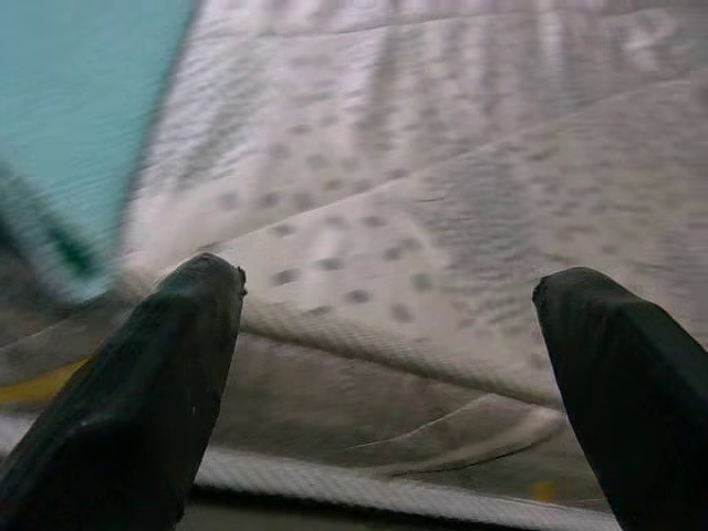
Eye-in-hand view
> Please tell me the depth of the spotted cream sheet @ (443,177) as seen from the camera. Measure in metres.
0.230 metres
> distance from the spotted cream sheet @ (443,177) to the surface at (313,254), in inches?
3.6 inches
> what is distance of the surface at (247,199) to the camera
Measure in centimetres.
17.4 centimetres
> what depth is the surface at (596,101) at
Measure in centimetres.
35.5 centimetres
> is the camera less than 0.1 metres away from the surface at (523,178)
no
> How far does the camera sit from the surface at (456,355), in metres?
0.182 metres
